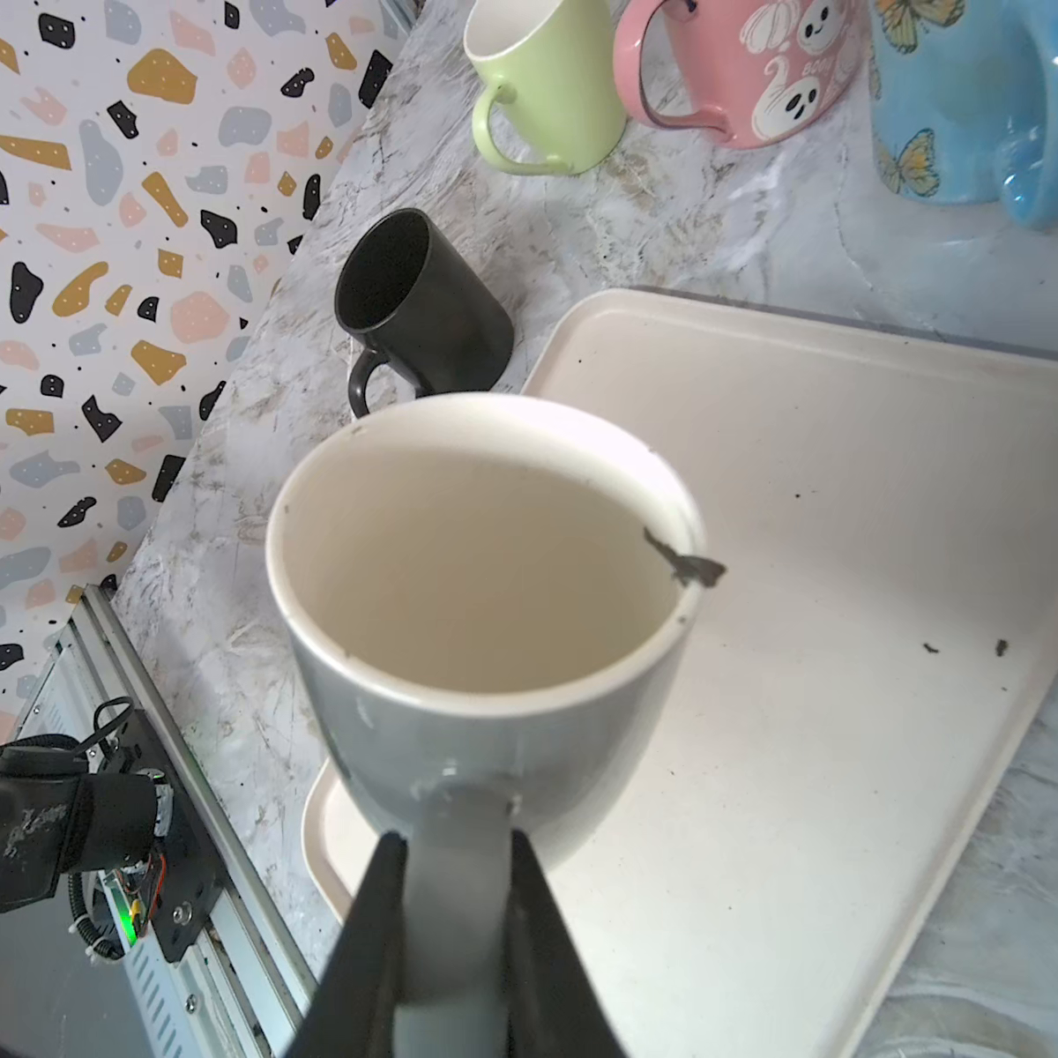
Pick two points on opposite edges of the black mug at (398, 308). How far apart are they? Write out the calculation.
Actual size ≈ 9.7 cm
Edges: (338, 322), (487, 290)
Apparent size = √((487 − 338)² + (322 − 290)²) = 152 px
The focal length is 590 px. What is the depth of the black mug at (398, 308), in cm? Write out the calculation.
Distance = focal length × actual size ÷ apparent size = 590 × 9.7 ÷ 152 = 37.7 cm
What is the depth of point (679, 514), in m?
0.111
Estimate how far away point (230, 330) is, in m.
0.696
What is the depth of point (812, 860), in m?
0.232
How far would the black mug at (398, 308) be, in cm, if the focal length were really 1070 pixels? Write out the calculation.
Distance = focal length × actual size ÷ apparent size = 1070 × 9.7 ÷ 152 = 68.3 cm
